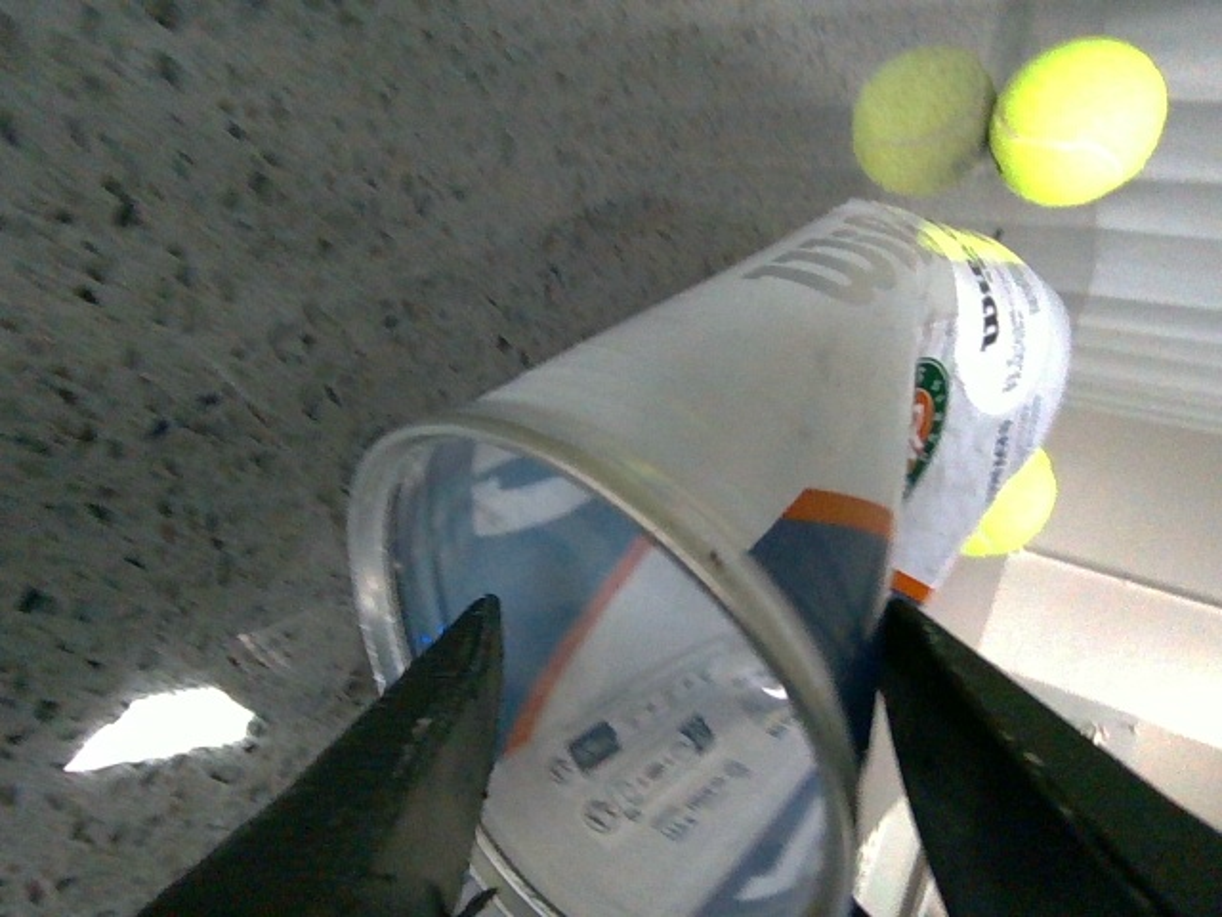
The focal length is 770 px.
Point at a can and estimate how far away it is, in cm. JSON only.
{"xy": [673, 501], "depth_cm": 7.1}
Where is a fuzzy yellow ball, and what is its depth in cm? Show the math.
Pixel: (1079, 115)
Endpoints: (1045, 52), (1114, 189)
Span in pixels = sqrt((1114 - 1045)^2 + (189 - 52)^2) = 153 px
Real span: about 6.5 cm
Distance = focal length * real span / span in pixels = 770 * 6.5 / 153 = 32.7 cm
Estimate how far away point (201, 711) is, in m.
0.093
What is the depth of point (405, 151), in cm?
9.8
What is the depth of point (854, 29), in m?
0.203
